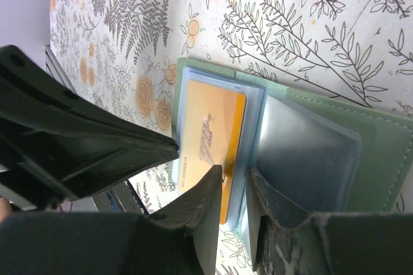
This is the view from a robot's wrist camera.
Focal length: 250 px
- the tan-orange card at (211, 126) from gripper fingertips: 3.3 centimeters.
